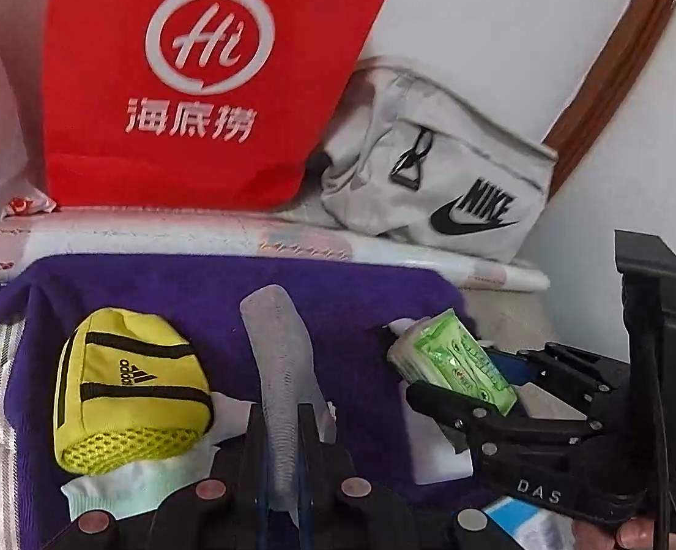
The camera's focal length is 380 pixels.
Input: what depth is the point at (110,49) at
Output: 17.7cm.
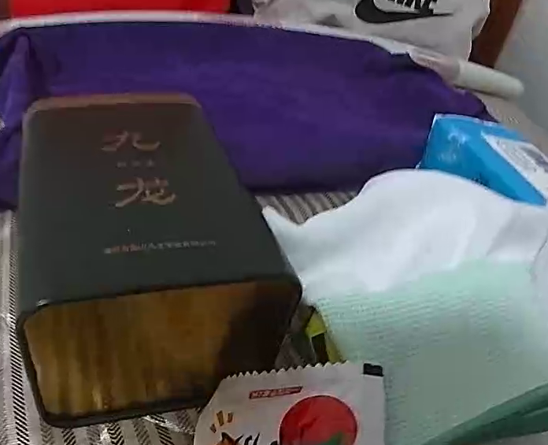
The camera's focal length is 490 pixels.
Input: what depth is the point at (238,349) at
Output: 14.6cm.
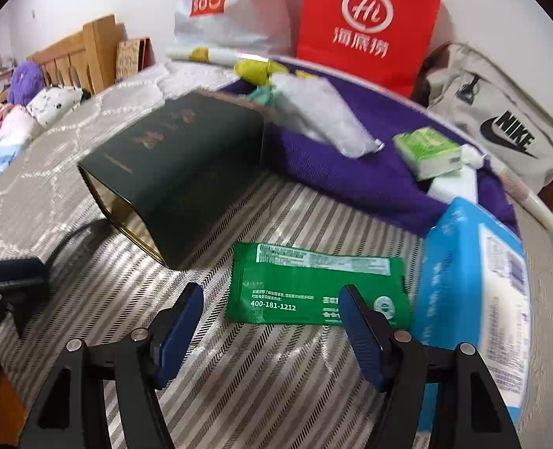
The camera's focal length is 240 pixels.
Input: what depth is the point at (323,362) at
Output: 12.1cm.
